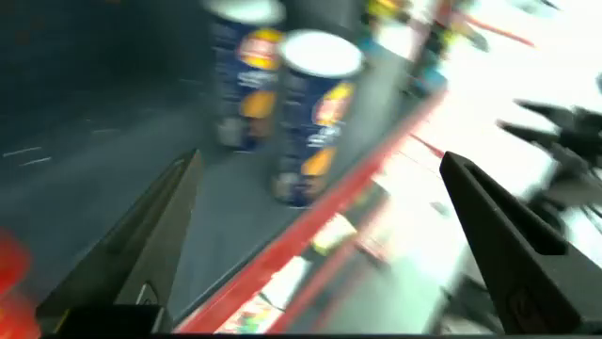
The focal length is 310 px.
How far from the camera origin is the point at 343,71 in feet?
0.946

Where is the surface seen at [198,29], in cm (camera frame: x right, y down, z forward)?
(-17.5, -24.9, 52.5)

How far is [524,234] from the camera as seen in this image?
86 millimetres

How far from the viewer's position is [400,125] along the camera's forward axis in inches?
22.31

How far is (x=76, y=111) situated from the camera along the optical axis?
0.441m

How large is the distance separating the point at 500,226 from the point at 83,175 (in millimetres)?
483

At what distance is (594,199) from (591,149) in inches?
3.26

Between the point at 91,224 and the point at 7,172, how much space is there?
0.508ft

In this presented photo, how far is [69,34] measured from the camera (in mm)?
395

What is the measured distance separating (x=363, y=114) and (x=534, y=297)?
0.518 meters

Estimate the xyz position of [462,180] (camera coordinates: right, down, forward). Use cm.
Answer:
(5.7, 0.2, 10.7)

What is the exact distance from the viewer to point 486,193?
0.320 feet

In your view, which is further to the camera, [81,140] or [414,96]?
[414,96]

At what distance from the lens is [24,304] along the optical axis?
305mm

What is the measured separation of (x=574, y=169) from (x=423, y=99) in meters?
0.283

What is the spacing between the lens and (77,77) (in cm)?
42.3

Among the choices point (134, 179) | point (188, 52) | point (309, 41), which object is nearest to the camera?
point (309, 41)

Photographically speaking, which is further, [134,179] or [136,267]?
[134,179]

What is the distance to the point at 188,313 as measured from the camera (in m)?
0.328

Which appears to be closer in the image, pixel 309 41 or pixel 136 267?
pixel 136 267

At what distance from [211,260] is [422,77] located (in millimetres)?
534

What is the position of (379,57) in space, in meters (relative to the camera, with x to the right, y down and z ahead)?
(0.186, -0.272, 0.718)

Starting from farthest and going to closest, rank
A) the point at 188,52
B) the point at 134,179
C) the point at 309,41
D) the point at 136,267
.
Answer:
the point at 188,52 > the point at 134,179 > the point at 309,41 > the point at 136,267
